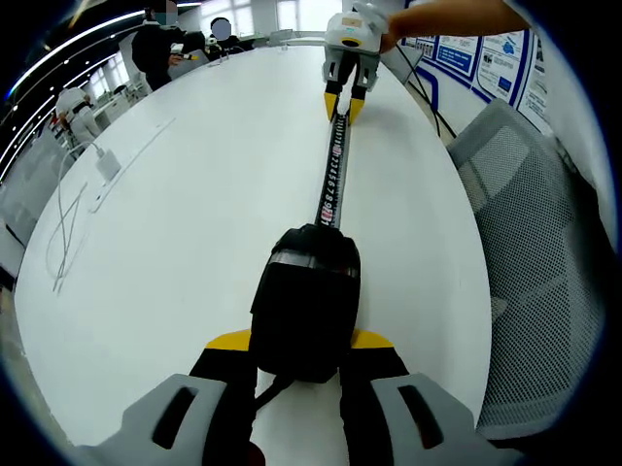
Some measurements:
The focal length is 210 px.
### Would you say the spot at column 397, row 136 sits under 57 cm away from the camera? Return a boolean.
true

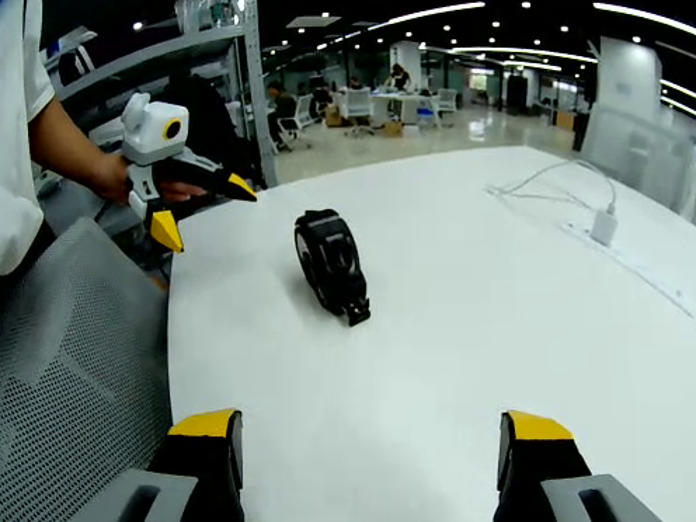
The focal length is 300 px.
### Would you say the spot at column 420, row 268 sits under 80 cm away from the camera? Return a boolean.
true

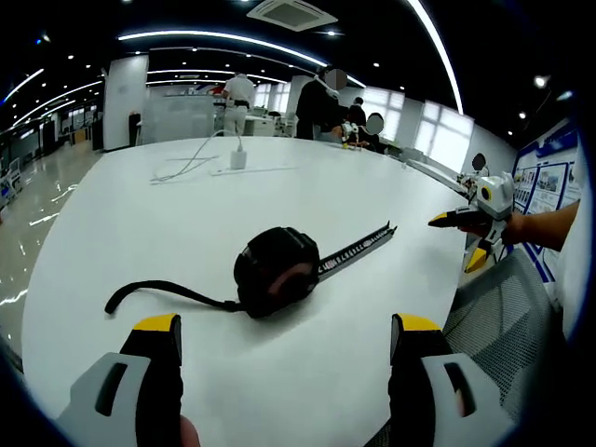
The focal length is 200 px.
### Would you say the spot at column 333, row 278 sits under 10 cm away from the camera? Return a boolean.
false

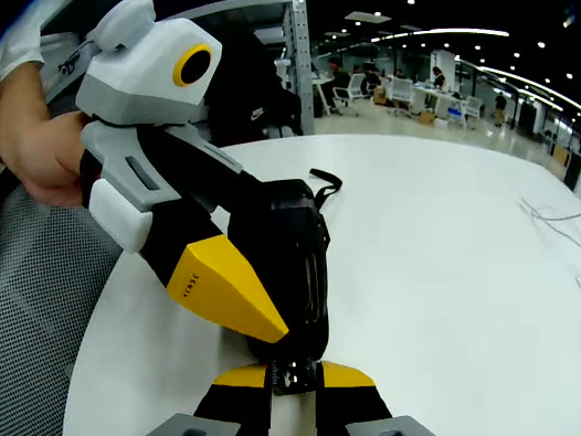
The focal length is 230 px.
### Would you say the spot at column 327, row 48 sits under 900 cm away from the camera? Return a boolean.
true

